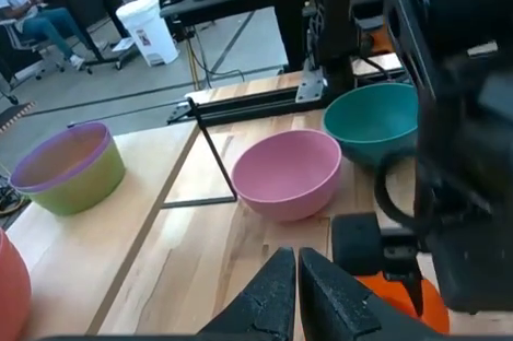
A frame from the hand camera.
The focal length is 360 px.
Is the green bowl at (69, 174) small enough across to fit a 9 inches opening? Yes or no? Yes.
